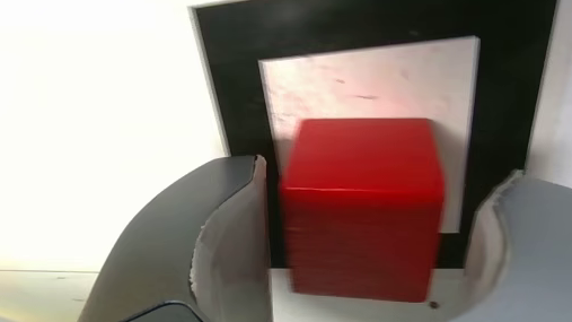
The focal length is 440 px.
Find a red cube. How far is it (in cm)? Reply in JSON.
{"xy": [362, 184], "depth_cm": 10.9}
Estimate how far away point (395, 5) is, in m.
0.12
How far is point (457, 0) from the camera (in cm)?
11.5
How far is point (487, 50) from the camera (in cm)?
12.1
